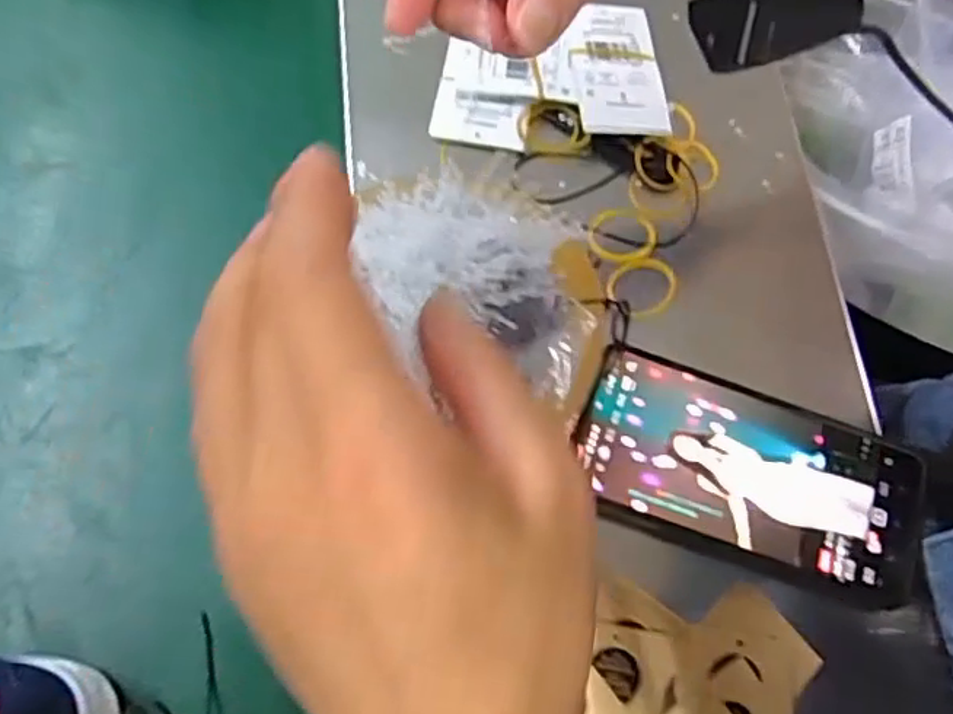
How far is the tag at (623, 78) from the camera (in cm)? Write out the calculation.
Edge pixels: (597, 4), (629, 137)
Real size ≈ 7.1 cm
Apparent size = sqrt((629 - 597)^2 + (137 - 4)^2) = 137 px
Focal length ≈ 810 px
Distance = focal length * real size / apparent size = 810 * 7.1 / 137 = 42.0 cm
